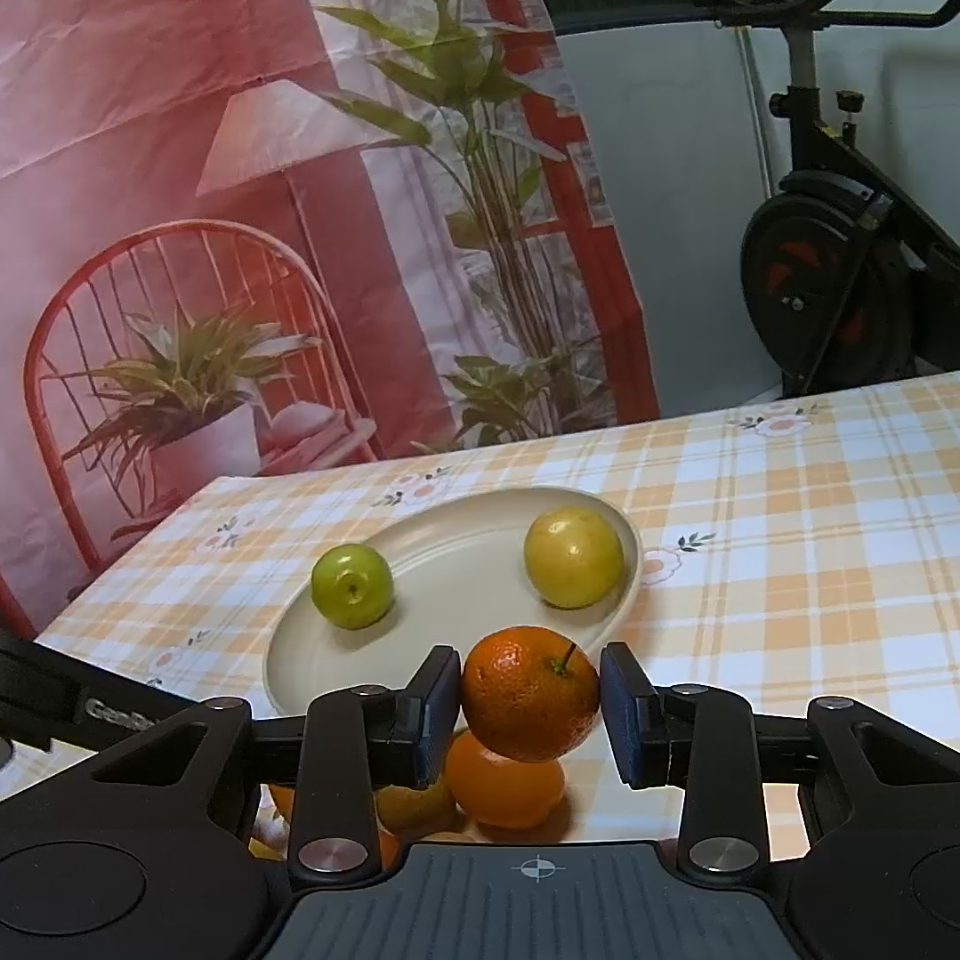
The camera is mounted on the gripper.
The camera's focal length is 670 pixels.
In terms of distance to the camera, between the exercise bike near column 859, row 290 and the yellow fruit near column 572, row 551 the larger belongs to the exercise bike.
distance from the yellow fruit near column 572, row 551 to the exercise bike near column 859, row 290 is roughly 111.2 centimetres
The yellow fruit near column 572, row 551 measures 4.5 centimetres across.
